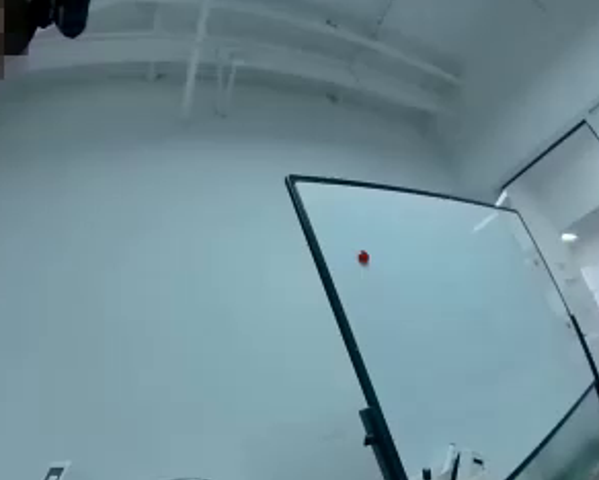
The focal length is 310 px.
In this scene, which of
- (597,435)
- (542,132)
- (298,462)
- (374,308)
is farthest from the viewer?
(542,132)

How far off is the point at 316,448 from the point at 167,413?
61.9 cm

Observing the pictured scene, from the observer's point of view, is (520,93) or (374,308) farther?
(520,93)

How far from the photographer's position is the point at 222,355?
122.1 centimetres

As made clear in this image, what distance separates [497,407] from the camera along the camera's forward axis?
0.608 metres

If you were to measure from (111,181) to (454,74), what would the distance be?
2.999 metres

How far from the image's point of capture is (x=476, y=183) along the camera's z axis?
268.2 cm

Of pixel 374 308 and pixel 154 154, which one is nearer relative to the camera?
pixel 374 308

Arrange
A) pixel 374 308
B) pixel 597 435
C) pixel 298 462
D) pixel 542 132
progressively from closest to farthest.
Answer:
pixel 374 308 < pixel 298 462 < pixel 597 435 < pixel 542 132

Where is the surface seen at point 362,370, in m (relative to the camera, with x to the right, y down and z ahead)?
(0.118, 0.250, 0.554)

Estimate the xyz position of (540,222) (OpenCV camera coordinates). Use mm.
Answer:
(2013, -274, 2218)

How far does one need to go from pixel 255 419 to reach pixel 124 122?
180.6 cm

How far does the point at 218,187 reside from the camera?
5.764 feet

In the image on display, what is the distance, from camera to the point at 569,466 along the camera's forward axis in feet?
3.851

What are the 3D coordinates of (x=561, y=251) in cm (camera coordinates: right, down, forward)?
(216.7, -4.5, 208.4)

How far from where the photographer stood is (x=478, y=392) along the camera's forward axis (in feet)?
2.019

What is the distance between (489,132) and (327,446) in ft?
9.456

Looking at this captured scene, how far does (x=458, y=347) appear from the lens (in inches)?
26.67

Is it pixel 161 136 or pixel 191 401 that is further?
pixel 161 136

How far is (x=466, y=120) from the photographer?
109.34 inches

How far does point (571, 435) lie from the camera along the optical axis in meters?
1.301

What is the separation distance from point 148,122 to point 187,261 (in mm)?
1012

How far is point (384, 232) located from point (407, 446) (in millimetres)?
539
